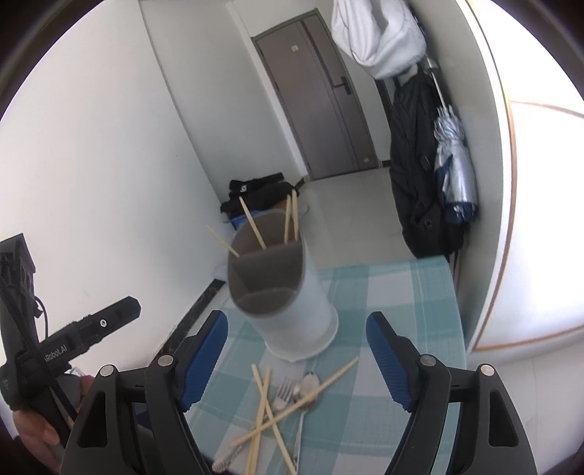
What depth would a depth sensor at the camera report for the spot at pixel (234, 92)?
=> 158.9 cm
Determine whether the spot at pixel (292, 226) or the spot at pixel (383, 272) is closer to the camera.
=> the spot at pixel (292, 226)
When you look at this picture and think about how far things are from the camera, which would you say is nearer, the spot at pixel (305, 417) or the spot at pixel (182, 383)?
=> the spot at pixel (182, 383)
